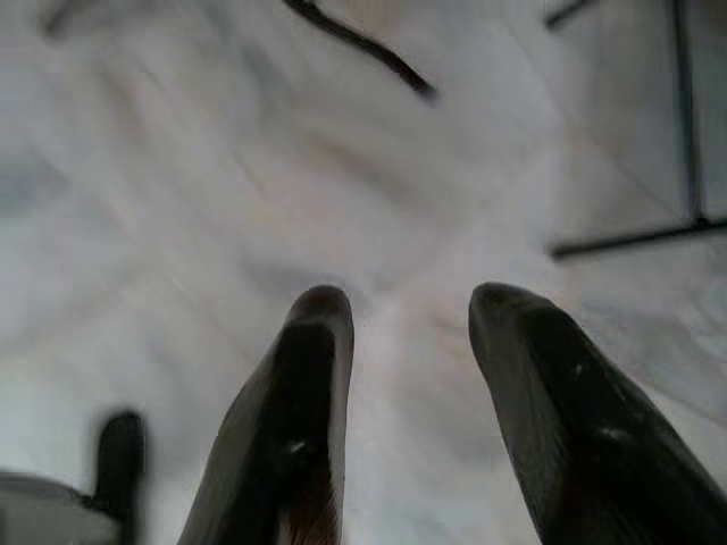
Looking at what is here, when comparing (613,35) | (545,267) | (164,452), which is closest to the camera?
(164,452)

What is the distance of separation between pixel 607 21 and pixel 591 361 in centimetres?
97.2

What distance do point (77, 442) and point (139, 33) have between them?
0.649 m

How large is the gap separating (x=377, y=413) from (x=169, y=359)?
0.966 feet

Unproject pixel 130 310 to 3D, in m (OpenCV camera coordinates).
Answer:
(-0.329, 0.057, 0.643)

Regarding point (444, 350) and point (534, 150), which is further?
point (534, 150)

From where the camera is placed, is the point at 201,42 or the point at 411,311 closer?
the point at 411,311

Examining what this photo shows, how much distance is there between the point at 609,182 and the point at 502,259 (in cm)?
24.3

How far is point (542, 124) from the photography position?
77.6 centimetres

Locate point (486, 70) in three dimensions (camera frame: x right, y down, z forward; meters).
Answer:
(0.210, -0.342, 0.786)

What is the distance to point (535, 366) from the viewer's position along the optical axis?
67mm

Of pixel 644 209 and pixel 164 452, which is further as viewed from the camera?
pixel 644 209

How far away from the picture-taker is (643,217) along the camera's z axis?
761mm

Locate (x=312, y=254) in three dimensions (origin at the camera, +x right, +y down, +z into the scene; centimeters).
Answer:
(-7.6, -2.2, 67.9)

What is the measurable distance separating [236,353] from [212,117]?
383 mm

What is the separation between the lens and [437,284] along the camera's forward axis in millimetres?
683

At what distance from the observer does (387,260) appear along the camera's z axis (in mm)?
689

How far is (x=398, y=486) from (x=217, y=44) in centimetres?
74.6

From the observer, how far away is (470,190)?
742 millimetres

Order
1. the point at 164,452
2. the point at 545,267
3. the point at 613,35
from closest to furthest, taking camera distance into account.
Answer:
the point at 164,452 < the point at 545,267 < the point at 613,35

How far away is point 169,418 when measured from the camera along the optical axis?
611mm

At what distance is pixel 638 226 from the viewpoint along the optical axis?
2.485 feet

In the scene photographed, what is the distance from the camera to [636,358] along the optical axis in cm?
67.7
